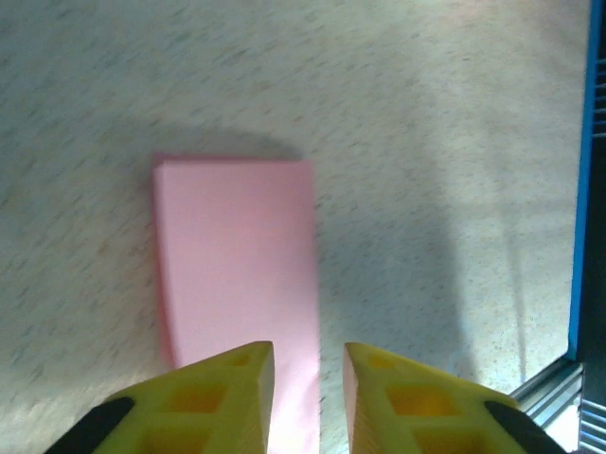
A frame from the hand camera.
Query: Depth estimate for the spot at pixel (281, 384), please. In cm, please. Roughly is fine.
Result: 23 centimeters
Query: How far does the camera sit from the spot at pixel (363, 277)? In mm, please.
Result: 263 millimeters
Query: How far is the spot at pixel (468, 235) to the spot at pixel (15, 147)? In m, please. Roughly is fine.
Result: 0.34 meters
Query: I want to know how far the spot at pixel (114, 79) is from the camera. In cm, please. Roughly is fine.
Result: 16 centimeters
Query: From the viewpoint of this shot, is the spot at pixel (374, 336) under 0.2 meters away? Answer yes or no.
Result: No
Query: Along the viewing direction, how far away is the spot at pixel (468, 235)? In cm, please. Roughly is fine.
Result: 35 centimeters
